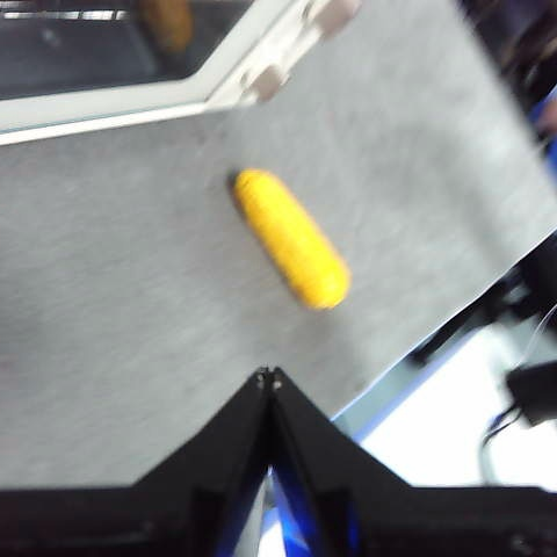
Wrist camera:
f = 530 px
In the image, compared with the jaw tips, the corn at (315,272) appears higher.
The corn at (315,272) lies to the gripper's right.
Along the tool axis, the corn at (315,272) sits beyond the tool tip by 30.0 cm.
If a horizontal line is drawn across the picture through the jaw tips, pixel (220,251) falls above it.
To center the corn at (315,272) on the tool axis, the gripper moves 3.7 cm to the right and 7.4 cm down.
